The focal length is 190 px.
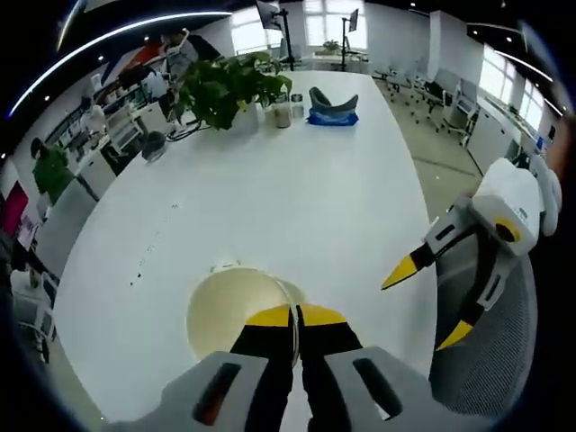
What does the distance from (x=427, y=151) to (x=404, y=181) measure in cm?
204.0

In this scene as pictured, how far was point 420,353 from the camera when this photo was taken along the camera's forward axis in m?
0.19

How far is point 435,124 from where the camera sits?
2.26 m

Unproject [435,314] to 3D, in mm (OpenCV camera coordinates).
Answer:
(246, 170, 227)

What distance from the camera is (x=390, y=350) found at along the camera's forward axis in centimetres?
21.0

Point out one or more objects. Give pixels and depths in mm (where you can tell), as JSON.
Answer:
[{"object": "white paper cup", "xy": [231, 313]}, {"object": "potted plant", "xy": [223, 87], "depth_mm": 431}]

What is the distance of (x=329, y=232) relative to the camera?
0.35 m

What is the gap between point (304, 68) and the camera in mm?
2669

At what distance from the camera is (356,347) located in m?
0.06

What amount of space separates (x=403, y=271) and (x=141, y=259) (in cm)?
51.0

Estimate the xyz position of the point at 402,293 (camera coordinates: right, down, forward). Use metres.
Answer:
(0.185, 0.131, 0.263)

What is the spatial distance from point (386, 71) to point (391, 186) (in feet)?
16.24

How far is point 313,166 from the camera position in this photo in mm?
472

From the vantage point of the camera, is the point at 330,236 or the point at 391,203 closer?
the point at 330,236

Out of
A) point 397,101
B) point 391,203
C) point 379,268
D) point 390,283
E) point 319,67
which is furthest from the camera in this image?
point 397,101

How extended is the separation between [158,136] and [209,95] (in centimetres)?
39.8

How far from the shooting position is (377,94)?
871 millimetres
